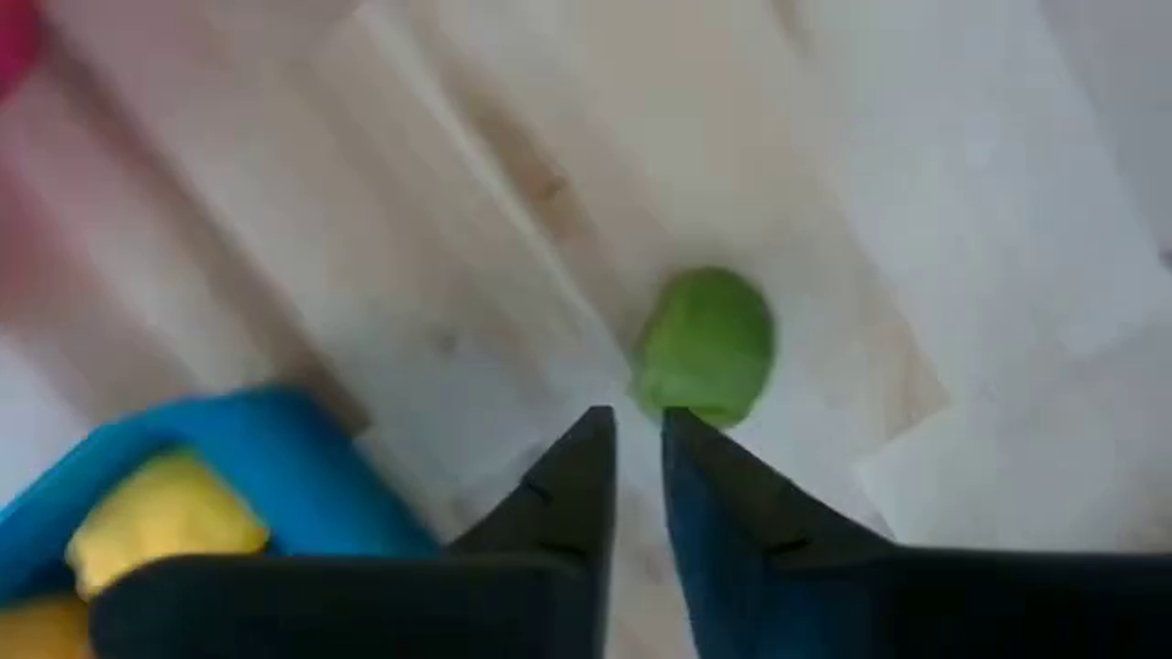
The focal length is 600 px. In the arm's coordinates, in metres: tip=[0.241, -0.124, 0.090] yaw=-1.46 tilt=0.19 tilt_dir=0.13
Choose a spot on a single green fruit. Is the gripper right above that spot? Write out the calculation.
Single green fruit: at (705, 345)
Where the gripper would land: (621, 344)
Error right in the picture ≈ 0.023 m
Error up in the picture ≈ 0.007 m
Picture right, in the arm's axes = (cos(yaw), sin(yaw)) = (cos(-1.46), sin(-1.46)) = (0.111, -0.994)
Picture up, in the arm's axes = (-sin(yaw), cos(yaw)) = (0.994, 0.111)
Move = error right × picture right + error up × picture up = 0.023 × (0.111, -0.994) + 0.007 × (0.994, 0.111) = (0.010, -0.022) m
New position = tip + move = (0.241, -0.124) + (0.010, -0.022) = (0.251, -0.146) m
Length of the move = √(0.010² + (-0.022)²) = 0.024 m
Lined up (within 0.02 m)? 0.024 ≥ 0.02, so no
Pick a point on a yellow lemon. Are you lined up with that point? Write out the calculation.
Yellow lemon: at (163, 518)
Where the gripper would land: (621, 344)
Error right in the picture ≈ -0.127 m
Error up in the picture ≈ -0.037 m
Picture right, in the arm's axes = (cos(yaw), sin(yaw)) = (cos(-1.46), sin(-1.46)) = (0.111, -0.994)
Picture up, in the arm's axes = (-sin(yaw), cos(yaw)) = (0.994, 0.111)
Move = error right × picture right + error up × picture up = -0.127 × (0.111, -0.994) + (-0.037) × (0.994, 0.111) = (-0.051, 0.122) m
New position = tip + move = (0.241, -0.124) + (-0.051, 0.122) = (0.190, -0.002) m
Length of the move = √((-0.051)² + 0.122²) = 0.132 m
Lined up (within 0.02 m)? 0.132 ≥ 0.02, so no
